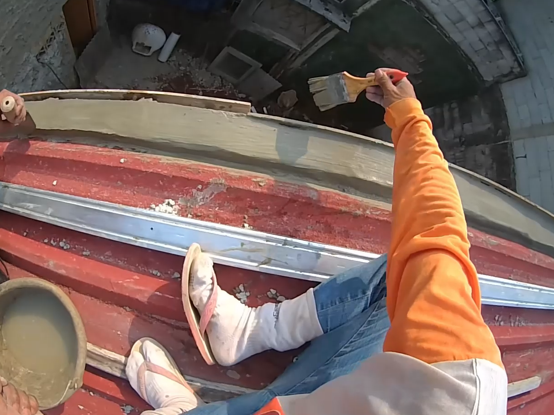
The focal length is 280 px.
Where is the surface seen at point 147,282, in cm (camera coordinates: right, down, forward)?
(-26.5, 15.3, 51.8)

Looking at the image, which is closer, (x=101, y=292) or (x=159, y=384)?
(x=159, y=384)

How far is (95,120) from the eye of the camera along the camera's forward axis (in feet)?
1.755

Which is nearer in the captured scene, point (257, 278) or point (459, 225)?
point (459, 225)

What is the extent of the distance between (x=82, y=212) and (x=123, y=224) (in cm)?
10.5

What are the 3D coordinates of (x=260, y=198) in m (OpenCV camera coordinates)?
(-0.032, -0.017, 0.552)

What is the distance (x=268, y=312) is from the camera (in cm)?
46.8

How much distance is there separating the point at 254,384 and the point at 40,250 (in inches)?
23.65

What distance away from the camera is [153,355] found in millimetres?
458

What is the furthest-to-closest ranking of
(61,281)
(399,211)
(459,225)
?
(61,281)
(399,211)
(459,225)

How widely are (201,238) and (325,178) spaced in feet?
0.923

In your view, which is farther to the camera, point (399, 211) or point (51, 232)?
point (51, 232)

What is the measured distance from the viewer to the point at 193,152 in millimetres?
565

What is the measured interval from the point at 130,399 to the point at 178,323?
0.251m

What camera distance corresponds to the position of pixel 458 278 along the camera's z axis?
0.234 meters

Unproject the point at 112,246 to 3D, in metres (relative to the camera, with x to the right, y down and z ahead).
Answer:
(-0.356, 0.080, 0.530)

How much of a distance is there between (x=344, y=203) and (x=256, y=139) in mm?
220

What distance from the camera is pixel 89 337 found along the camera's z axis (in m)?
0.503

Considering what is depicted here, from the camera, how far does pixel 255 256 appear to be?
51.8 cm

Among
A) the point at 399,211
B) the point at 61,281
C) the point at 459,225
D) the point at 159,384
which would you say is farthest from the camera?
the point at 61,281

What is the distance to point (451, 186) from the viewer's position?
32.6cm

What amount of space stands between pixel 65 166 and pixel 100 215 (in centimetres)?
18.3

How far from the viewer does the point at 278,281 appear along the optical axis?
55.5 cm
